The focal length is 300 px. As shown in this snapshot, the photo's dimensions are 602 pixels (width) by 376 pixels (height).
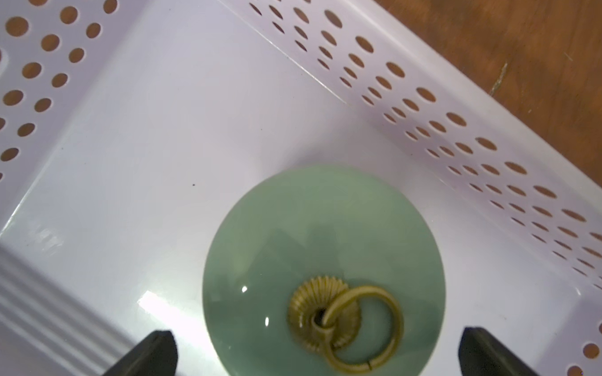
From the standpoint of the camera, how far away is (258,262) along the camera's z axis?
0.093m

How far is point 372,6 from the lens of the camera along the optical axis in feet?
0.318

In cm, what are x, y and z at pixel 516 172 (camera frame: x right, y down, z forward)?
(8.5, -0.6, 11.3)

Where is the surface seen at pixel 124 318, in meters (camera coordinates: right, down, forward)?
(-0.105, 0.073, 0.190)

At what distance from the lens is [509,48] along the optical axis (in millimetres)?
171

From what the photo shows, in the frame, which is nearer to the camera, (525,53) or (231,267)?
(231,267)

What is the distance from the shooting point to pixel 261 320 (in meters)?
0.093

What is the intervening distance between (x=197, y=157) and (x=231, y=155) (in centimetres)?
2.0

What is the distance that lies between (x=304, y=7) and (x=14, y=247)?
0.688 feet

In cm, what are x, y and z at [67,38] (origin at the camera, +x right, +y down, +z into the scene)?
(-11.2, -6.7, 15.0)

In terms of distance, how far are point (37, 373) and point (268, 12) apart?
0.233 metres

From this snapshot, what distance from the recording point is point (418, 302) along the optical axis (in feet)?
0.299

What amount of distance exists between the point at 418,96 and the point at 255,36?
0.346 feet

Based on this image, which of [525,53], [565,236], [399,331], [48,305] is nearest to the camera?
[399,331]

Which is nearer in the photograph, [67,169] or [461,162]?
[461,162]

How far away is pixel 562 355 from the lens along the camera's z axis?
169mm

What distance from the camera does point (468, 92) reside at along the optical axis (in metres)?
0.096

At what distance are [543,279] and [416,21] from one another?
0.166 meters

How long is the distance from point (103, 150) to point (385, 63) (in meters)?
0.165

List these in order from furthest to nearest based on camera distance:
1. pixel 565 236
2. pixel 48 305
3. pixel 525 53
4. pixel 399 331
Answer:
pixel 48 305, pixel 525 53, pixel 565 236, pixel 399 331

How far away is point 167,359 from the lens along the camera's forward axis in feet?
0.315

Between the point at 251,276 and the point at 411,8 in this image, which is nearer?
the point at 251,276

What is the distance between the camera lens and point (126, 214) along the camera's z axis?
0.185m
